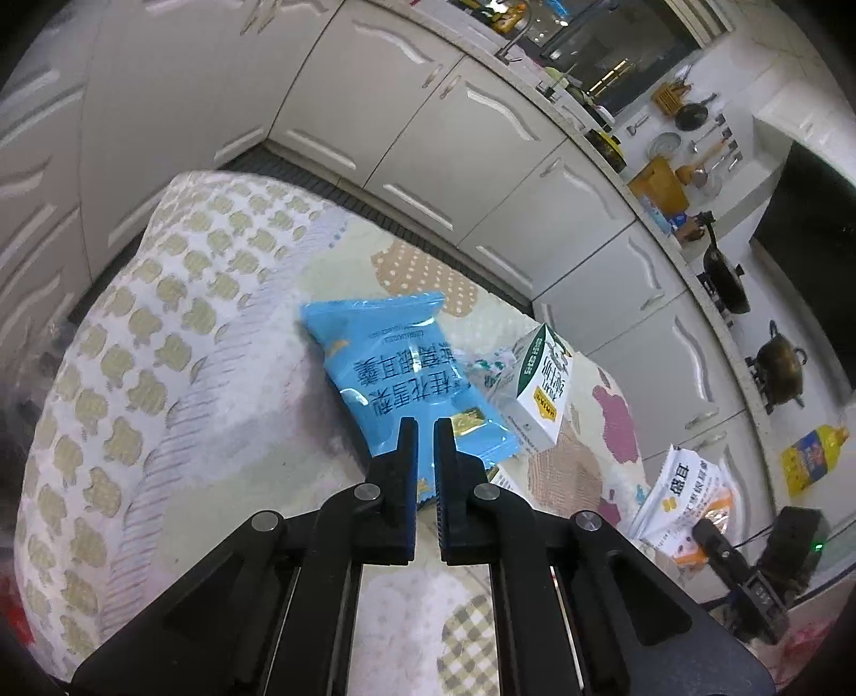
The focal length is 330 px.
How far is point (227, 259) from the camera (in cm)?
17.3
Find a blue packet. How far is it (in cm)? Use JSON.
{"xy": [390, 363], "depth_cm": 15.4}
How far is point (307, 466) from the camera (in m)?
0.149
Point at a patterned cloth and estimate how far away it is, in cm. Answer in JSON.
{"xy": [191, 411], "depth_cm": 12.4}
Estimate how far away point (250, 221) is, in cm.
19.7
